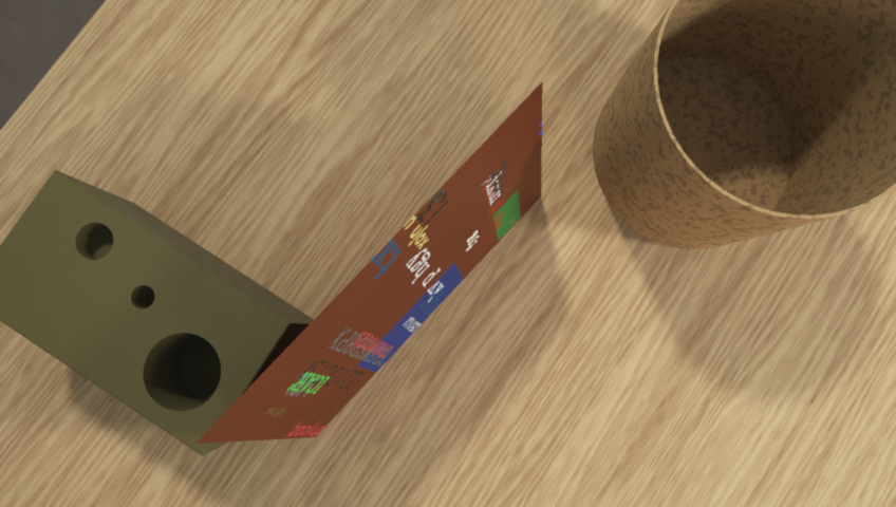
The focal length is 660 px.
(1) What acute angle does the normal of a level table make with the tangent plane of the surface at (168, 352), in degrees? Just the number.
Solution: 0
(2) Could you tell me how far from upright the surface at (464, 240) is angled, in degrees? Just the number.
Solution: 11
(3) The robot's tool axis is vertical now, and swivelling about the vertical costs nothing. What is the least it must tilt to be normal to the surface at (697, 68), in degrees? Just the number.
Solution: 0
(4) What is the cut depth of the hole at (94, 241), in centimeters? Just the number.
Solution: 1
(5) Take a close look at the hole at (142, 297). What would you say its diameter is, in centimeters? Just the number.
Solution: 1
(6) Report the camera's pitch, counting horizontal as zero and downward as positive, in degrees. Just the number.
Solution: 83
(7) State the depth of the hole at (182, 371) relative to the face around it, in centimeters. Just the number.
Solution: 4
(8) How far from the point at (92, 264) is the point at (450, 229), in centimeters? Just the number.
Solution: 13
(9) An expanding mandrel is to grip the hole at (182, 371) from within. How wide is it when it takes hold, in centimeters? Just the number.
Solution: 3
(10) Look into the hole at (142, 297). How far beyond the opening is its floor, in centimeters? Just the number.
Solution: 1
